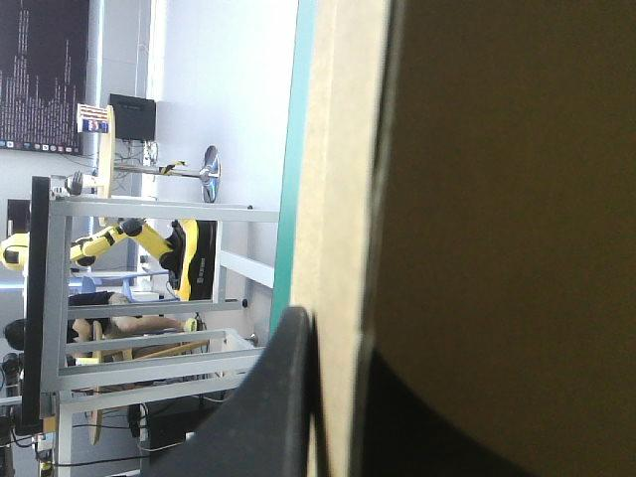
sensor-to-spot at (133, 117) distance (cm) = 419
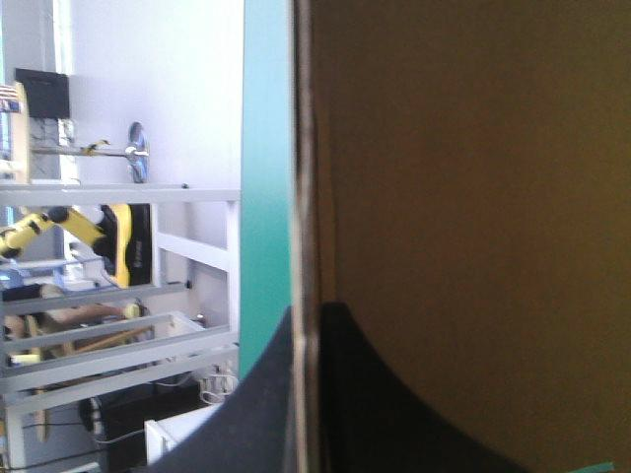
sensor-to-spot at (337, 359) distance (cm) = 9
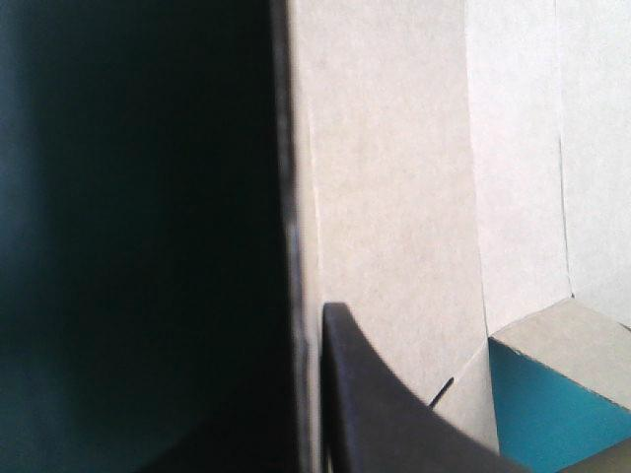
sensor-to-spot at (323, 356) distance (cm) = 10
